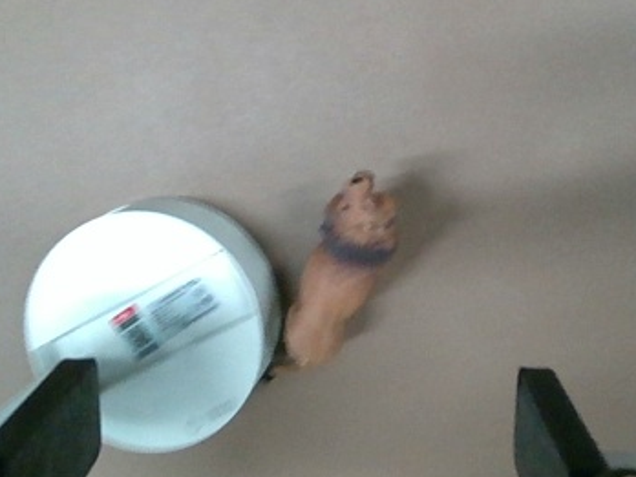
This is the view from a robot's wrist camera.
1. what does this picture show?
a small orange-brown animal figurine with a dark band around its neck sits next to a round white object with a label on a plain brownish surface, with dark gripper fingers at the bottom corners.
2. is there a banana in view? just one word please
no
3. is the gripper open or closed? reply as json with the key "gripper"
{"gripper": "open"}
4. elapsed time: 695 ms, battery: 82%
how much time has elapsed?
695 ms
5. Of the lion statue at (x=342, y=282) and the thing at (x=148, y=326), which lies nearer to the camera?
lion statue
